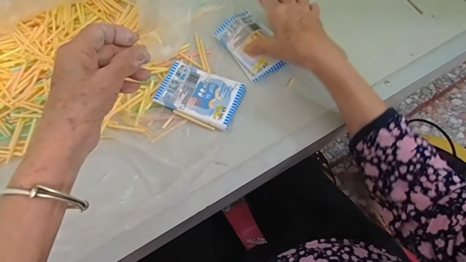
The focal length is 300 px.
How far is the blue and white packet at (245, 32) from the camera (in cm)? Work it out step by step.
Edges: (229, 18), (274, 72)
Physical size ≈ 9.9 cm
Size in the image = √((274 − 229)² + (72 − 18)²) = 70 px
Depth = focal length × physical size / size in the image = 300 × 9.9 / 70 = 42.4 cm
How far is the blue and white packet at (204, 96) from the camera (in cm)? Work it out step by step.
Edges: (164, 78), (237, 109)
Physical size ≈ 10.6 cm
Size in the image = √((237 − 164)² + (109 − 78)²) = 79 px
Depth = focal length × physical size / size in the image = 300 × 10.6 / 79 = 40.3 cm
